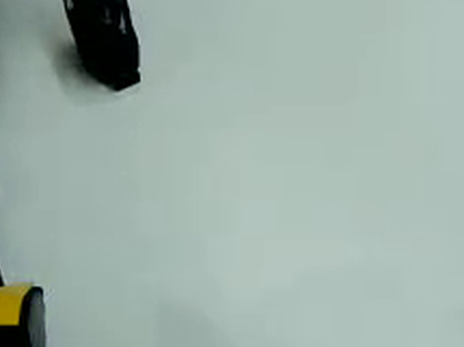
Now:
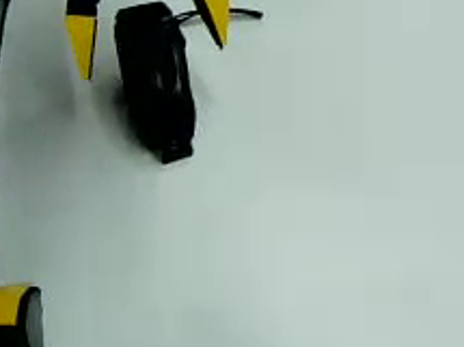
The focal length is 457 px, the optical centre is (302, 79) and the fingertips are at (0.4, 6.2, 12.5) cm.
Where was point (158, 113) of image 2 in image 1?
[107, 48]
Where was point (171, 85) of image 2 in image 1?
[116, 22]
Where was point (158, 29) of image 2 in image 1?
out of view
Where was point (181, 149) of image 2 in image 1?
[129, 77]
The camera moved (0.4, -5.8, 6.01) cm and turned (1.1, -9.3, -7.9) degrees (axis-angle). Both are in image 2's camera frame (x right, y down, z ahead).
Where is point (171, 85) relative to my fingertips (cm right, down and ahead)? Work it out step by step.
Same point in image 1: (116, 22)
Lens distortion: too large to triangulate
Depth ~ 29.8 cm
Right of the camera ~ -8.8 cm
Down from the camera ~ 0.4 cm
From the fingertips = (right, down, depth) - fingertips = (-8.8, 0.4, 29.8) - (0.4, 6.2, 12.5) = (-9.2, -5.8, 17.3) cm
Between the fingers? no
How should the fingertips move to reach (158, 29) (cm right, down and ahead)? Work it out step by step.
Same point in image 1: out of view, so can't triangulate
Depth ~ 29.8 cm
Right of the camera ~ -9.7 cm
Down from the camera ~ -3.4 cm
From the fingertips = (right, down, depth) - fingertips = (-9.7, -3.4, 29.8) - (0.4, 6.2, 12.5) = (-10.1, -9.6, 17.3) cm
Between the fingers? no
